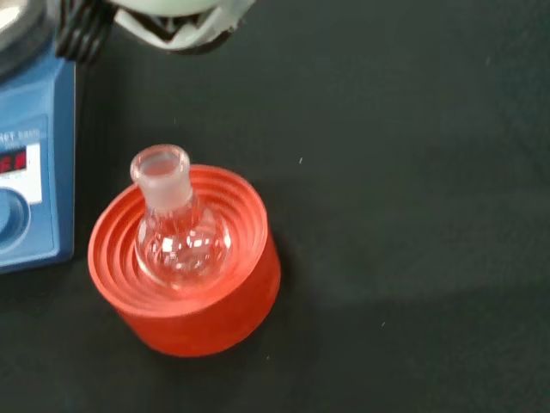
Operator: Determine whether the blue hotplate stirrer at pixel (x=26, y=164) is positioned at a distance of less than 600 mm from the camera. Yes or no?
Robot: yes
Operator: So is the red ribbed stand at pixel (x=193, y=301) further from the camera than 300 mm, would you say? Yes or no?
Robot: no
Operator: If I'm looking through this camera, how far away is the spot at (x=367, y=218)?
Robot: 320 mm
